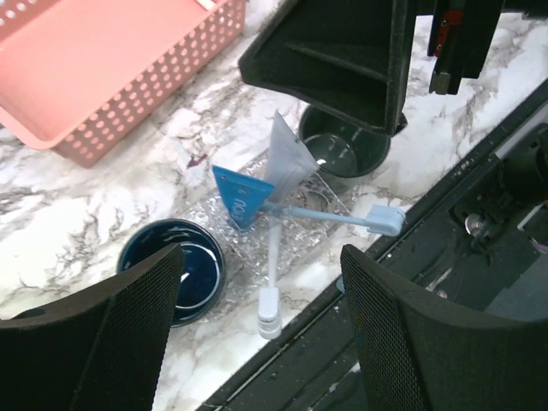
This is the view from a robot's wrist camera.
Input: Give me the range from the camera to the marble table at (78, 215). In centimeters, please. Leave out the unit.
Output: 36.5
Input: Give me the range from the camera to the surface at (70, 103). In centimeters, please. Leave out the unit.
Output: 39.1
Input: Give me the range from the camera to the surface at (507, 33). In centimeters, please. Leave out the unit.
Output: 49.1
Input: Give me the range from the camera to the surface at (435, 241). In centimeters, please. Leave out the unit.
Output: 40.4
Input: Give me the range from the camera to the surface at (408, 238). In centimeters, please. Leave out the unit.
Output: 40.2
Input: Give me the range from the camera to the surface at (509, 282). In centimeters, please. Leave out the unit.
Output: 39.8
